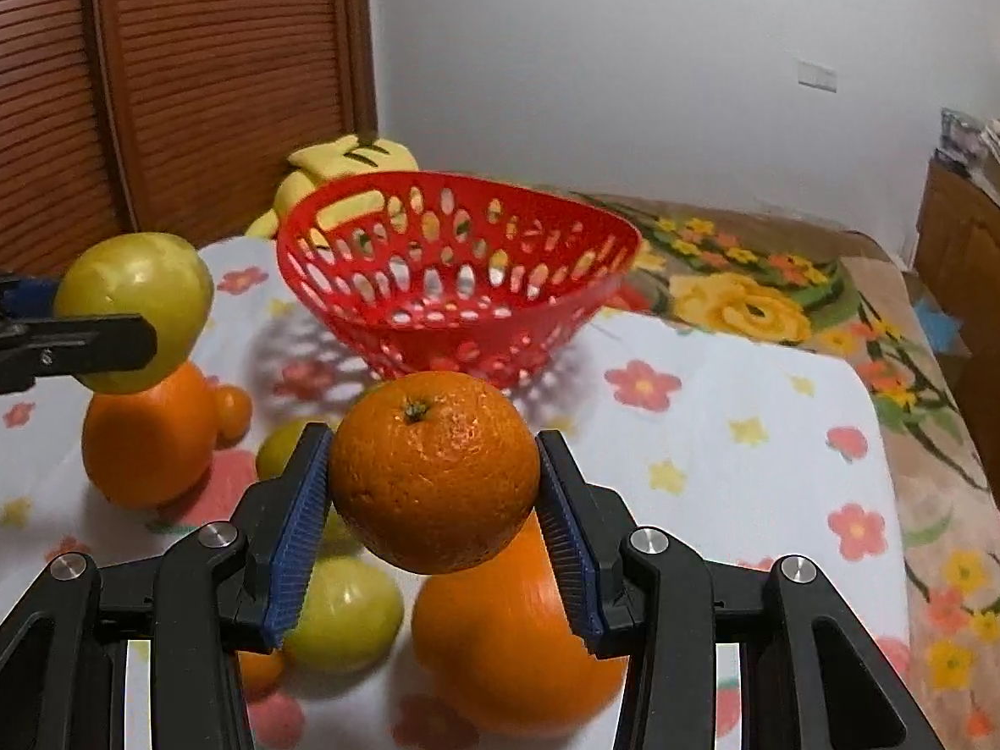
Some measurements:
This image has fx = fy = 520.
Comparing how far the basket and the small orange are from the camera, the nearer is the small orange.
The real-world distance between the small orange at (433, 468) and the basket at (353, 267) is approximately 32 centimetres.
The width across the small orange works out to 4 centimetres.
